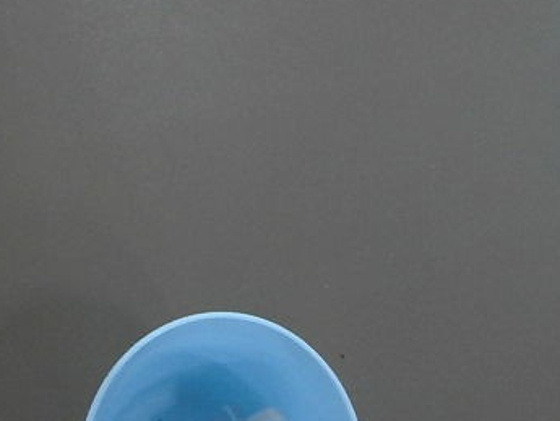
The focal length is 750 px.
What's the range from the camera to the point at (4, 160) in millimetres? No need to be exact. Don't use digits. Two hundred ninety-two millimetres
What's the range from the camera to the point at (421, 161) in millimetres? No need to be exact. Don't use digits. Three hundred forty-five millimetres
What is the Euclidean distance between the point at (4, 160) and the point at (525, 189) in millimetres? No need to be exact. Don't use digits. Two hundred thirty millimetres
